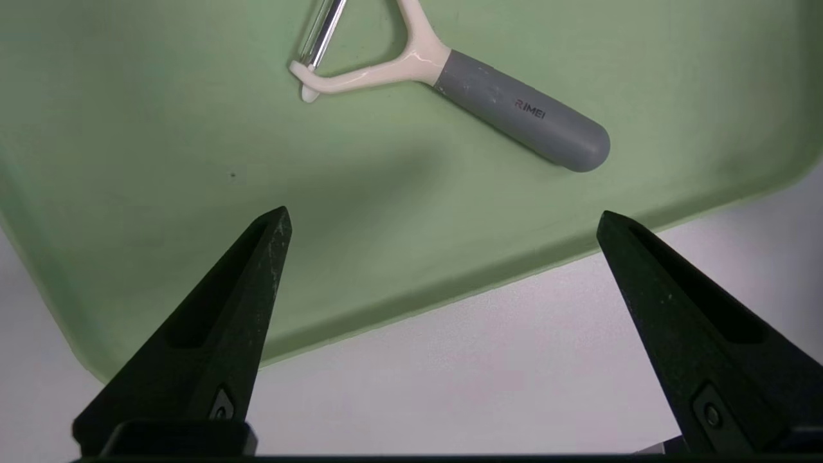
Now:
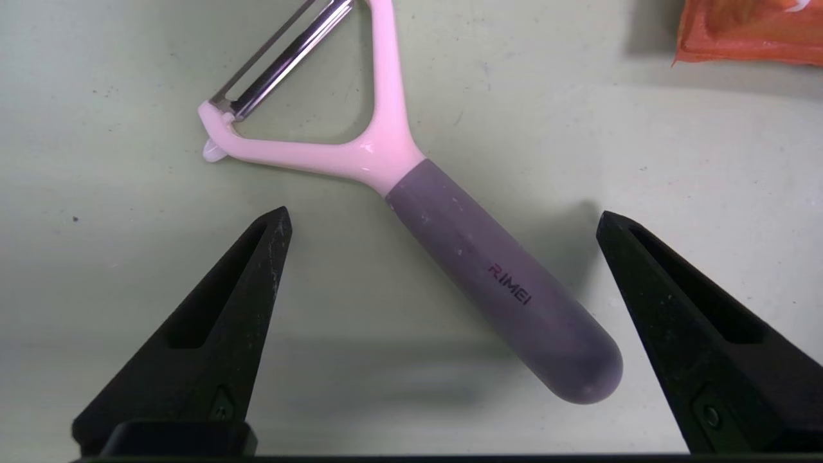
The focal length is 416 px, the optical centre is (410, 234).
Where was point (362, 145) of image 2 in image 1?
[410, 54]
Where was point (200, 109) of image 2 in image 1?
[292, 67]
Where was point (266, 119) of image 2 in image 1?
[331, 61]
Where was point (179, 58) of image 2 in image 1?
[259, 36]
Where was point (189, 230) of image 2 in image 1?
[311, 153]
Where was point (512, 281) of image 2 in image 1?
[530, 107]
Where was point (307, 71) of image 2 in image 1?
[349, 16]
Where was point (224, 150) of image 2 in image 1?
[318, 90]
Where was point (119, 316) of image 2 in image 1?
hidden
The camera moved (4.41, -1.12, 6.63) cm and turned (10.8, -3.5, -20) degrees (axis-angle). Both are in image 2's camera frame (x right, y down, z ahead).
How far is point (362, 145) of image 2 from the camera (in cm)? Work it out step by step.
Same point in image 1: (410, 54)
Lens distortion: small
Corrected for the turn = (410, 54) rotated by (-10.8, 3.5, 20) degrees = (480, 153)
Parallax in x = 480 - 362 = 118 px
Pixels from centre = 480 - 410 = 70 px
Depth = (focal length * move right - pixels from centre * move ahead) / parallax = (416 * 4.41 - 70 * 6.63) / 118 = (1834.56 - 464.1) / 118 = 1370.46 / 118 = 11.6 cm
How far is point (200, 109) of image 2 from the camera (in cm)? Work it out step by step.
Same point in image 1: (292, 67)
Lens distortion: small
Corrected for the turn = (292, 67) rotated by (-10.8, 3.5, 20) degrees = (371, 129)
Parallax in x = 371 - 200 = 171 px
Pixels from centre = 371 - 410 = -39 px
Depth = (focal length * move right - pixels from centre * move ahead) / parallax = (416 * 4.41 - (-39) * 6.63) / 171 = (1834.56 - (-258.57)) / 171 = 2093.13 / 171 = 12.2 cm
